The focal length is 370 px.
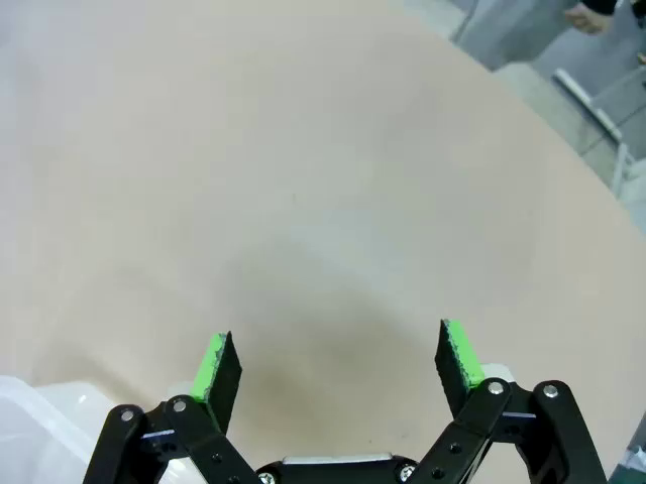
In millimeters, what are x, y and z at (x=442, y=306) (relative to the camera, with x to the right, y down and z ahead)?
(87, 41, 256)

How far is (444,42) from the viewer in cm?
28.5

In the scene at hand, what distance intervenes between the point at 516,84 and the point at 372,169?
1729 mm

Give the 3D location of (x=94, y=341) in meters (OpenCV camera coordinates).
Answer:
(-0.164, 0.066, 0.221)

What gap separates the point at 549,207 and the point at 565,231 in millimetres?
28

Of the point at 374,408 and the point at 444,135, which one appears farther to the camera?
the point at 444,135

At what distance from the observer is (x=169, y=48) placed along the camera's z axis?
25.1 centimetres

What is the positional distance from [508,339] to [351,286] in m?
0.14

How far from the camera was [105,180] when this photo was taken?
0.768ft

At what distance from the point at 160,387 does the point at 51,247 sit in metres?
0.13

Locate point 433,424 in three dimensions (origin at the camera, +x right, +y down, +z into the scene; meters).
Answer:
(0.083, 0.131, 0.245)

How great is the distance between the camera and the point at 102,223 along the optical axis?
0.23 meters

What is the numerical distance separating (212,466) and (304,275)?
0.580 ft

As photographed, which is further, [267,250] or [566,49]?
[566,49]

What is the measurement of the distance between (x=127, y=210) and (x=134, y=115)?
0.07m

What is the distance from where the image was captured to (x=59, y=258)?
0.731 ft

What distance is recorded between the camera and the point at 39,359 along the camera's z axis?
0.21 m

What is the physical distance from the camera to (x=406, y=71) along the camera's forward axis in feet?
0.90

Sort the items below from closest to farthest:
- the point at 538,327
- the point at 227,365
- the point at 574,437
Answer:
the point at 574,437 < the point at 227,365 < the point at 538,327

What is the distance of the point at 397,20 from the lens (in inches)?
11.07

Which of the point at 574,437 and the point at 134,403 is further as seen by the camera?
the point at 134,403

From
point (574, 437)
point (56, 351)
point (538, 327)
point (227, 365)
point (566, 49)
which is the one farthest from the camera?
point (566, 49)

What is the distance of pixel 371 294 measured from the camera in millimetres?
250
